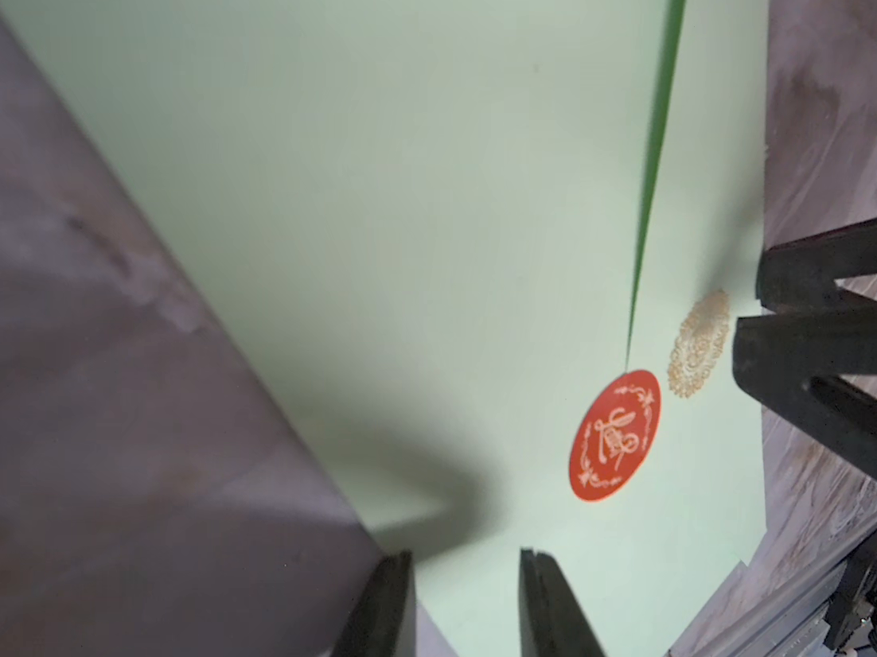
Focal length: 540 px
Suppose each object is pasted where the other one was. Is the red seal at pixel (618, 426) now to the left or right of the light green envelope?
Left.
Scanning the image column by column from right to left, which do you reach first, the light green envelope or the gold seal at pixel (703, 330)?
The gold seal.
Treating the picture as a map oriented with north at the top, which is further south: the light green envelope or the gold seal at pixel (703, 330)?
The gold seal.
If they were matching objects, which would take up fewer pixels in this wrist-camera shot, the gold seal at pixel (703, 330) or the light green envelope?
The gold seal.
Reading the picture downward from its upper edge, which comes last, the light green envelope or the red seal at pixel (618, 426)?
The red seal.
